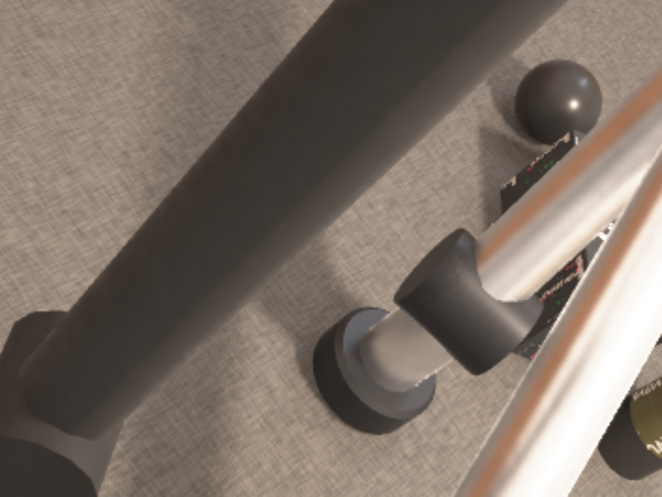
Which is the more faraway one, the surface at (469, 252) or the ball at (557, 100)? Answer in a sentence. Of the two, the surface at (469, 252) and the ball at (557, 100), the farther is the ball at (557, 100).
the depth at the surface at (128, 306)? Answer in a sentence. In camera coordinates, the surface at (128, 306) has a depth of 0.511 m.
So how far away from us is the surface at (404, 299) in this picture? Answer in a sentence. The image puts the surface at (404, 299) at a depth of 0.795 m.
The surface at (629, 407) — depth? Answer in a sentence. The distance from the camera to the surface at (629, 407) is 0.980 m.
